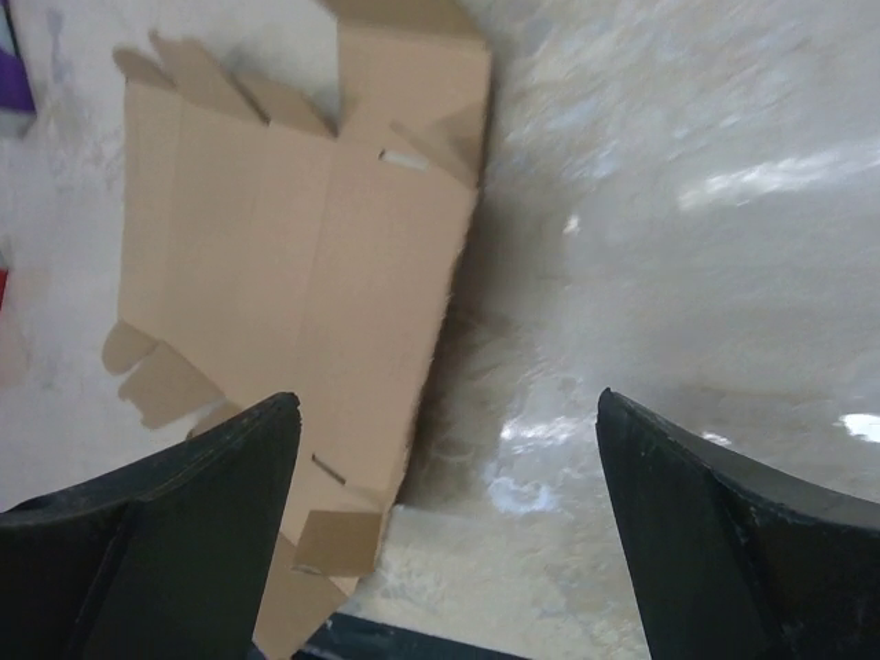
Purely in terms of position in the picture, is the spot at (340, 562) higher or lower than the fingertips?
lower
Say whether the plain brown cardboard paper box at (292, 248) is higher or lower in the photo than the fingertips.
higher
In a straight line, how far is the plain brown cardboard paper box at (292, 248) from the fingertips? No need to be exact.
20 cm
